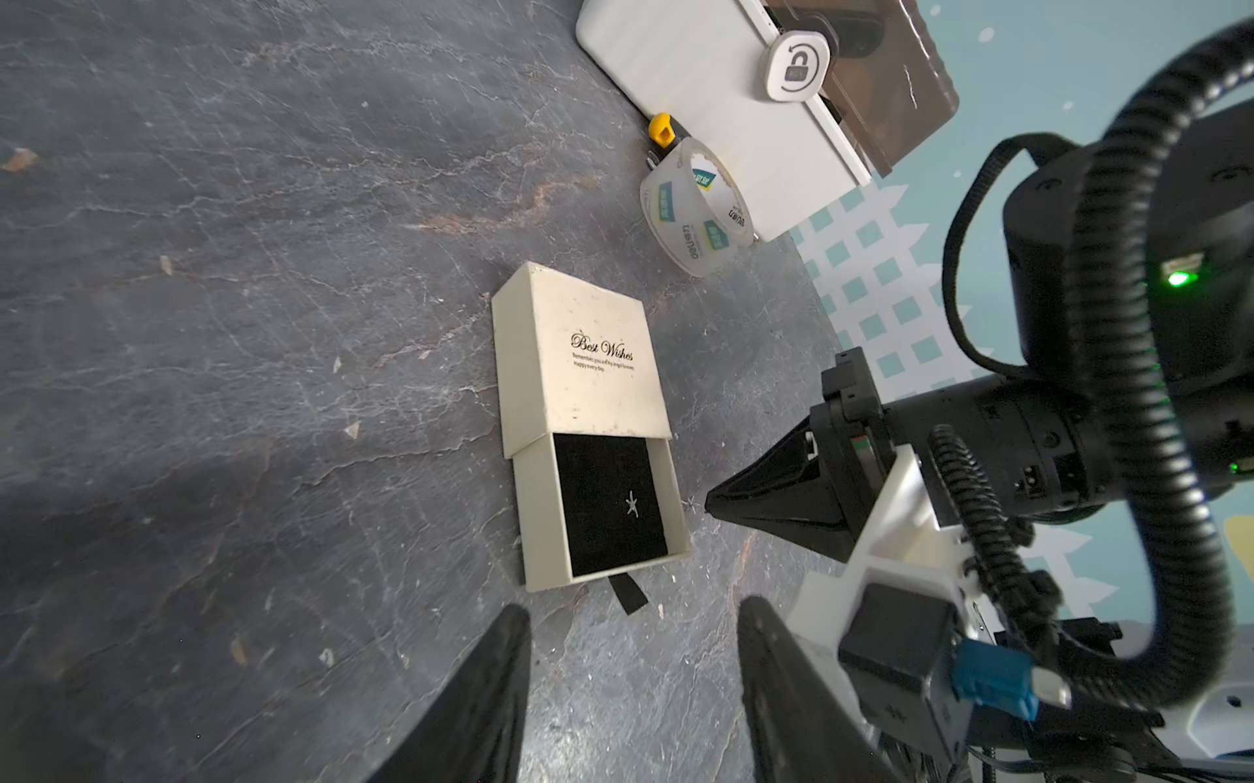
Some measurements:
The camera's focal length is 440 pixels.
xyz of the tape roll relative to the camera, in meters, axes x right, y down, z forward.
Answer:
(0.055, -0.121, 0.358)
